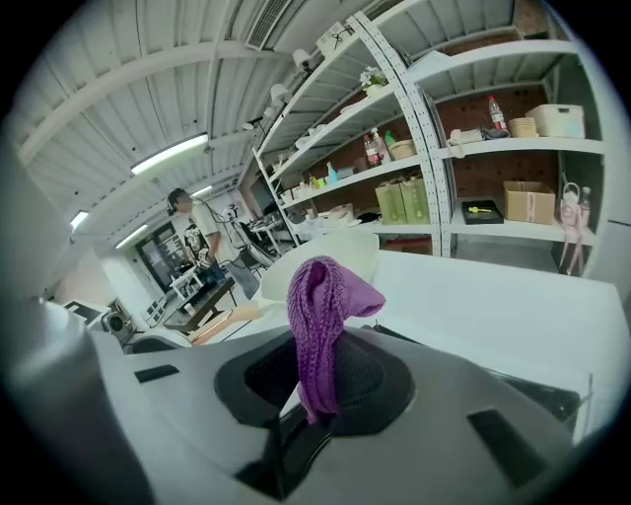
the spot at (437, 310) distance to camera	0.20 m
straight-line distance the spot at (239, 130) to the cloth at (320, 316)	3.79 m
the cloth at (320, 316) distance from viewpoint	0.08 m
farther from lens, the spot at (239, 130) or the spot at (221, 179)	The spot at (221, 179)
which nearer the spot at (343, 133) vs the spot at (333, 353)	The spot at (333, 353)
the spot at (241, 211) depth value	5.34 m
depth at the spot at (307, 214)	1.96 m
